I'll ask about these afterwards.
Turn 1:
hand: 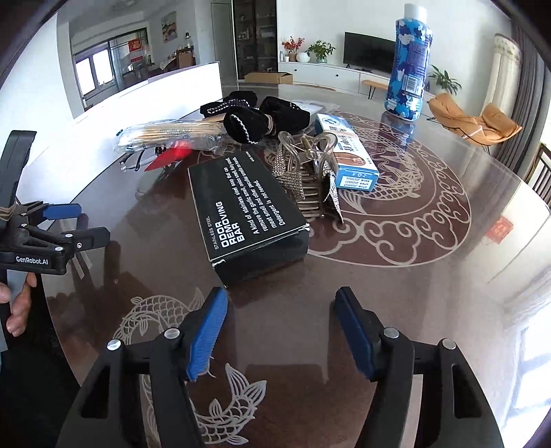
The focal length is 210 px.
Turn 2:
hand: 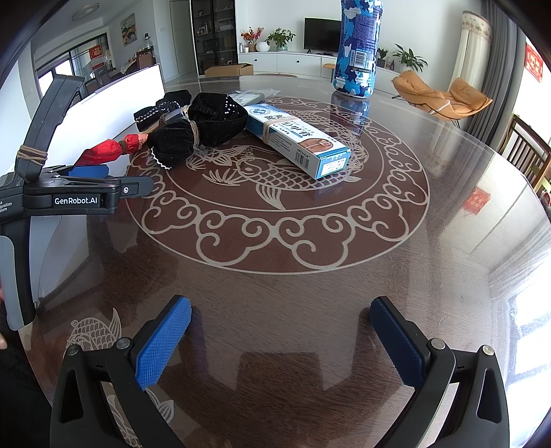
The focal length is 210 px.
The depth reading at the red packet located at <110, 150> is 17.4 centimetres.
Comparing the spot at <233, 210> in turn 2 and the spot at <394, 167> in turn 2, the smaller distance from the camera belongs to the spot at <233, 210> in turn 2.
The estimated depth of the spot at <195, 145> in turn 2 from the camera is 19.3 centimetres.
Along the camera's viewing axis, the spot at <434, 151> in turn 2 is 23.7 centimetres out.
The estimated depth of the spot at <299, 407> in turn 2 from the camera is 8.1 centimetres.
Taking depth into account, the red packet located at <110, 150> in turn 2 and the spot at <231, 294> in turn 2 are 22.6 centimetres apart.
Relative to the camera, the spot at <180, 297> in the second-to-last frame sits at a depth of 12.6 centimetres.
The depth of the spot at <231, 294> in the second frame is 11.9 centimetres.
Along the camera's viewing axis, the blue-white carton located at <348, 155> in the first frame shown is 18.6 centimetres out.
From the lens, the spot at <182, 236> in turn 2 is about 14.3 centimetres away.
